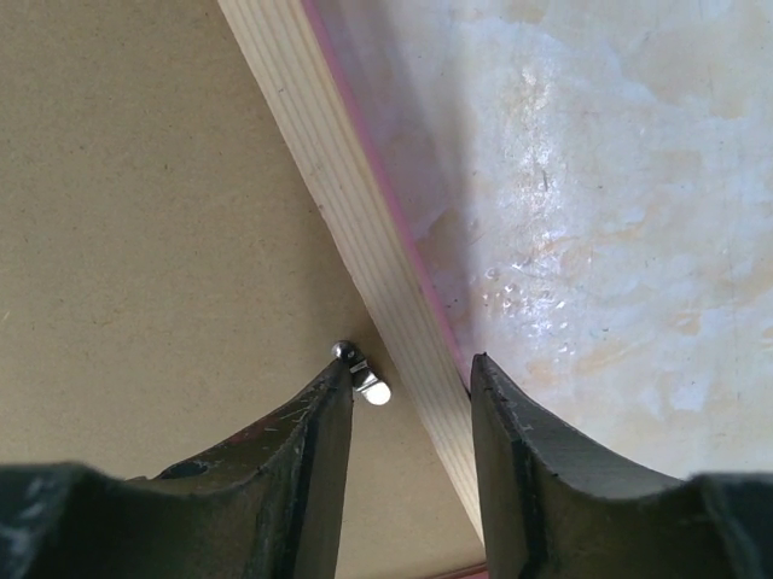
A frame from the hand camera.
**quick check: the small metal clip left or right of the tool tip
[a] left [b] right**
a

